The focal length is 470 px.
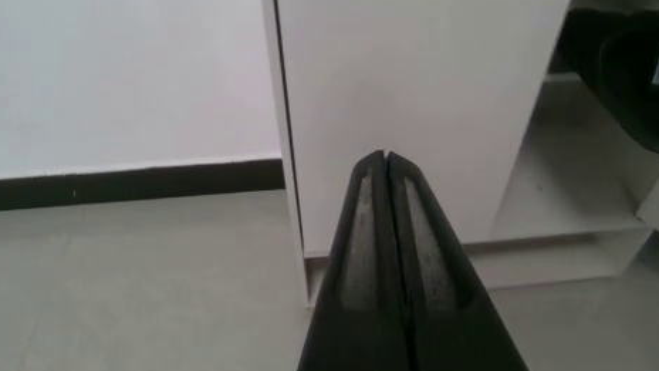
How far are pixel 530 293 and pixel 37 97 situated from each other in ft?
2.940

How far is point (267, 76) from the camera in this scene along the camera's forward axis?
2.548 feet

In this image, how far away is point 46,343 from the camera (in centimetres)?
74.2

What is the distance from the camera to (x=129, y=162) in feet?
2.867

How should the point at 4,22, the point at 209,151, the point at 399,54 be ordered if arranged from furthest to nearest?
the point at 209,151
the point at 4,22
the point at 399,54

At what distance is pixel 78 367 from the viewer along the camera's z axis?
71.6 cm

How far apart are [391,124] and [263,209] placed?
45.2 cm

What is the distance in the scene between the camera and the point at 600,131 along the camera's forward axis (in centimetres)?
79.9

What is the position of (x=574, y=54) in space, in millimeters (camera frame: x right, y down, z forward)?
(277, -148, 512)

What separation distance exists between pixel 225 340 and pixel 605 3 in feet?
2.695

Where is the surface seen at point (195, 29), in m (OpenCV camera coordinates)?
(-0.207, -0.240, 0.717)

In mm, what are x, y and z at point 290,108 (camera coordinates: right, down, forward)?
(-41, -79, 480)

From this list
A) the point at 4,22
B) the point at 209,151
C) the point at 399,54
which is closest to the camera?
the point at 399,54

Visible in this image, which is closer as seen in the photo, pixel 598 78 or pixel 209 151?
pixel 598 78

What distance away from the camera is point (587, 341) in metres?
0.737

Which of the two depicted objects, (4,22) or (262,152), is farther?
(262,152)

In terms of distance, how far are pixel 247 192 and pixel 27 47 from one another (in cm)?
42.7

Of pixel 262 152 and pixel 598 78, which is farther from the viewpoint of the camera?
pixel 262 152

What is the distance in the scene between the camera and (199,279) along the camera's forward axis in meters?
0.810

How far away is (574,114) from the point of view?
0.847 m

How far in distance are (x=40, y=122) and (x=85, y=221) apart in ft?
0.646

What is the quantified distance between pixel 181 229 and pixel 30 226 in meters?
0.285

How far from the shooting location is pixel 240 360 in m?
0.719
